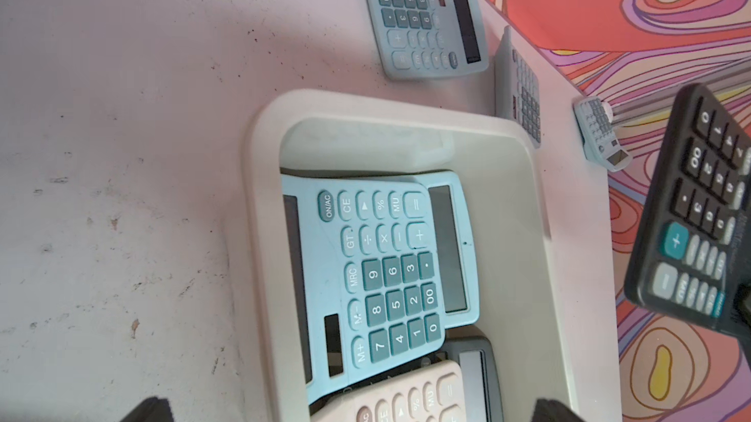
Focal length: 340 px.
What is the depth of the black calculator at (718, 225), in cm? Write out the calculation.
True size ≈ 11.8 cm
Edge pixels: (691, 322), (745, 132)
Size in the image = √((745 - 691)² + (322 - 132)²) = 198 px
Depth = focal length · true size / size in the image = 340 · 11.8 / 198 = 20.3 cm
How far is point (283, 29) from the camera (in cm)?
30.4
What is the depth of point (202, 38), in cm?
26.1
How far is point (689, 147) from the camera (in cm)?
19.1
